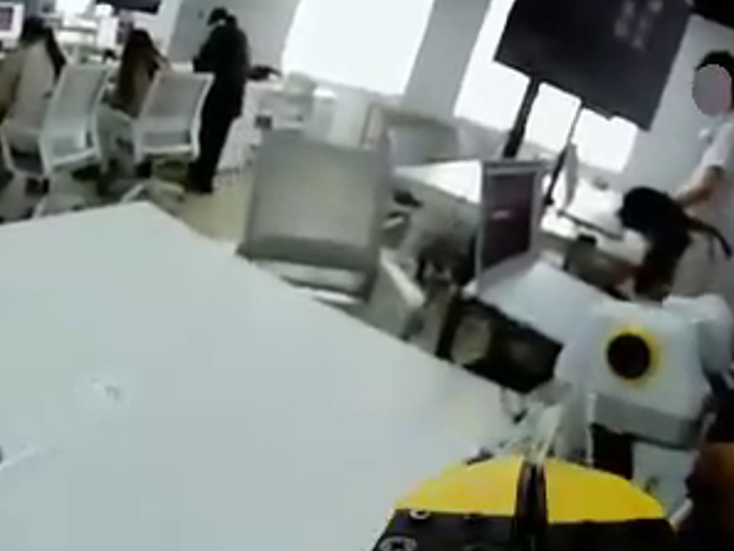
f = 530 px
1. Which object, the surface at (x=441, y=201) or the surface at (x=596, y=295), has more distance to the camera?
The surface at (x=441, y=201).
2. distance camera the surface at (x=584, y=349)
Roughly 26.0 centimetres.
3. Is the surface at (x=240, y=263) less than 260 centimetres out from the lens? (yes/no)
Yes.
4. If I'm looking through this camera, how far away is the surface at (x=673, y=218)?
Roughly 150.3 centimetres.
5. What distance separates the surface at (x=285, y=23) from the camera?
Roughly 491.7 centimetres.
